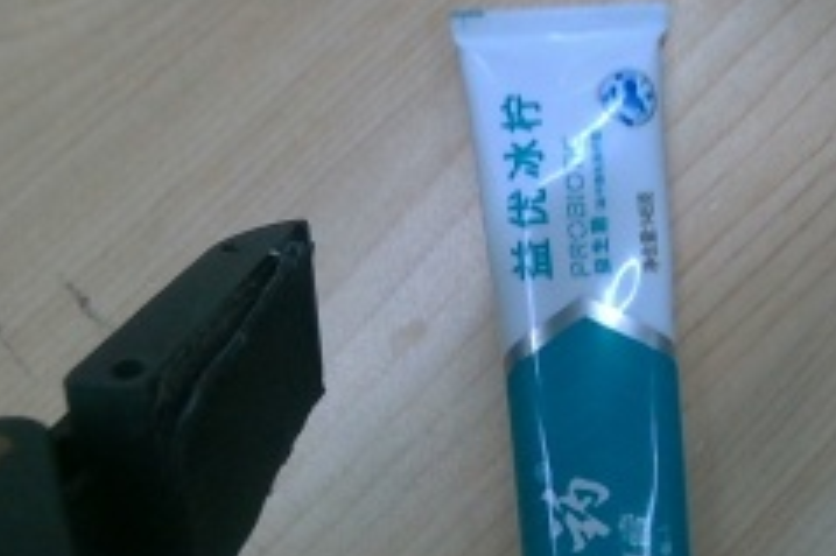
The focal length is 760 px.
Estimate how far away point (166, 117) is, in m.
0.18
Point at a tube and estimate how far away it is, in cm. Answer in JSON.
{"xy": [561, 64], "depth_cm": 15.9}
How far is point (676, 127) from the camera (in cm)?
16.8
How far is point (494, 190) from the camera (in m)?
0.15
